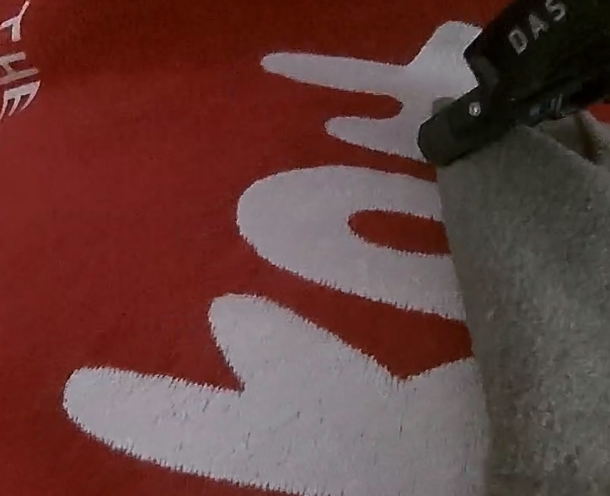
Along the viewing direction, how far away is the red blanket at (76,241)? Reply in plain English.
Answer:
Around 180 millimeters.
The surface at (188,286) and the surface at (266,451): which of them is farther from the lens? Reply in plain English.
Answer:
The surface at (188,286), by depth.
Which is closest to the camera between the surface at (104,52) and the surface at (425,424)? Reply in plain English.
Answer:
The surface at (425,424) sits closer.
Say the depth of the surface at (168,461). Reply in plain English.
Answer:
Depth: 124 millimeters.
